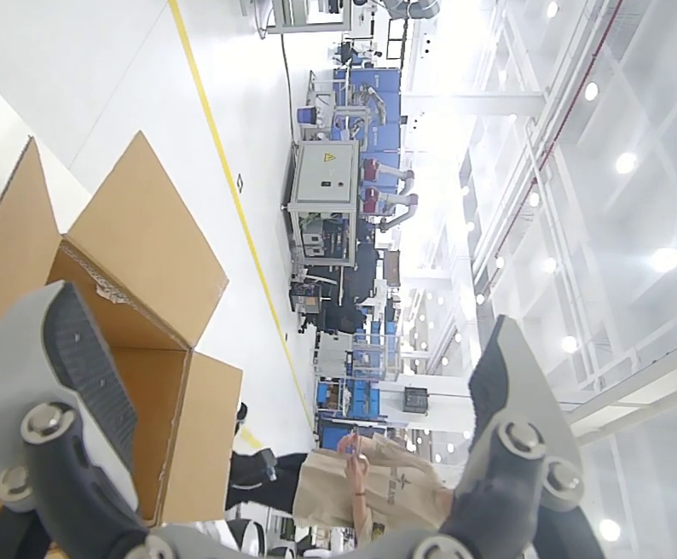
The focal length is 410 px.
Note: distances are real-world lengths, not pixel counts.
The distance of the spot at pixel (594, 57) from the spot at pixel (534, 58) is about 1.23 m.
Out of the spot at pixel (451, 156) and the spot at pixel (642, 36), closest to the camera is the spot at pixel (642, 36).
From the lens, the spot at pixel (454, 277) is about 7.08 m away.
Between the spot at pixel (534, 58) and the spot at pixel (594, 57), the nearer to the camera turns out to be the spot at pixel (594, 57).
